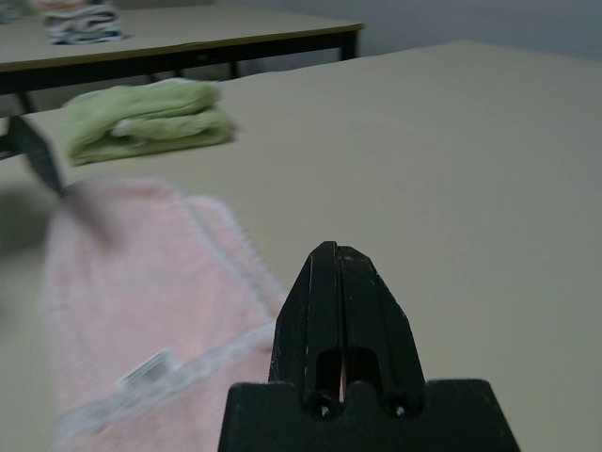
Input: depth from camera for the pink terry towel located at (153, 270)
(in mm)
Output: 236 millimetres.
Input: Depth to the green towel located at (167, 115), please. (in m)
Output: 0.431 metres.
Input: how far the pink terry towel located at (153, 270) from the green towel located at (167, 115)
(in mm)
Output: 258 millimetres.
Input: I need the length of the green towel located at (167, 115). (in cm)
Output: 16.8 centimetres.
